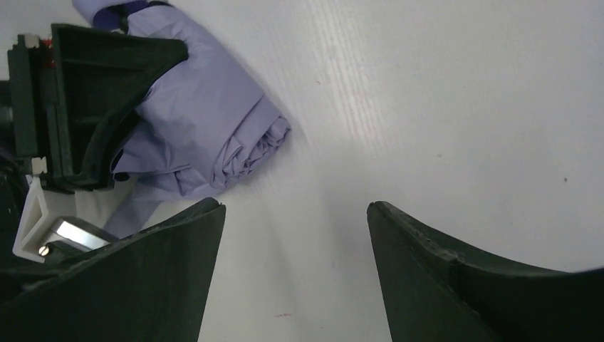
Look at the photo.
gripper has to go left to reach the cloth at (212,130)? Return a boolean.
True

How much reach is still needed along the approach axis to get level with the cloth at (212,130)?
7.9 cm.

